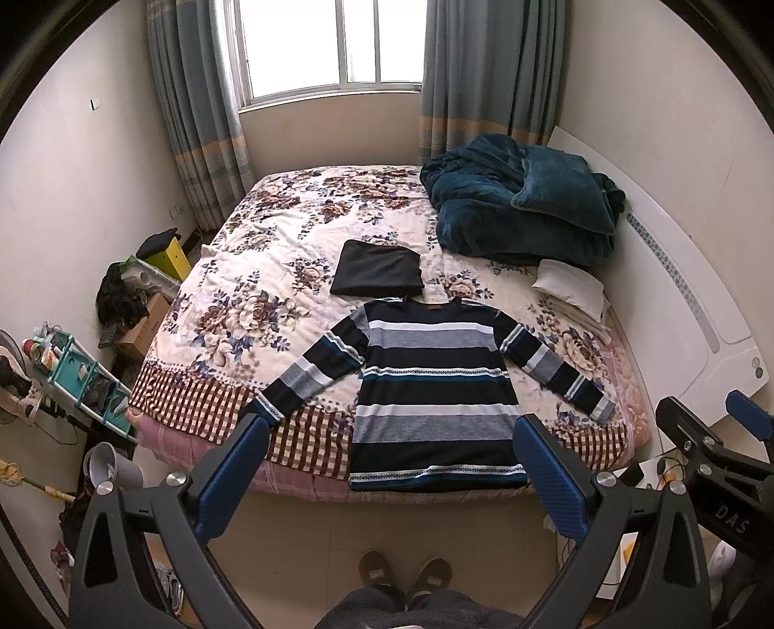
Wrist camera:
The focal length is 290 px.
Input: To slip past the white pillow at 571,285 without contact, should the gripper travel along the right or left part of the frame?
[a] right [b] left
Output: [b] left
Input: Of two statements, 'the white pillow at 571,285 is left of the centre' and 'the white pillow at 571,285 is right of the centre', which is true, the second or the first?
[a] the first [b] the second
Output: [b] the second
